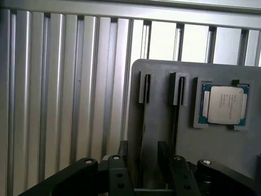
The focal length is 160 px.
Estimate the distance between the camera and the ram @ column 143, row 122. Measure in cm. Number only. 18.3
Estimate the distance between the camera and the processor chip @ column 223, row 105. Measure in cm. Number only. 17.7
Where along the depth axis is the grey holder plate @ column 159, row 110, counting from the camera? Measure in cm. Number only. 19.2
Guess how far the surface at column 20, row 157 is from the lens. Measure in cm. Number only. 20.2
